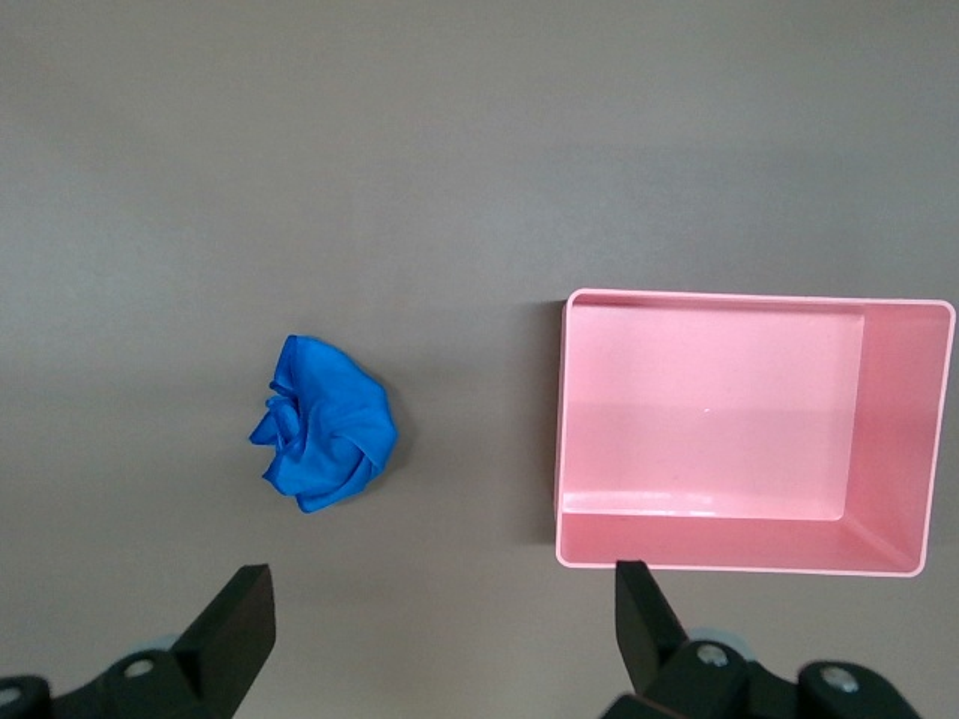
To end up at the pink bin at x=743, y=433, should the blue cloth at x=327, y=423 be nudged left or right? right
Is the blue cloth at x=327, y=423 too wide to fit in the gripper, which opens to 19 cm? no
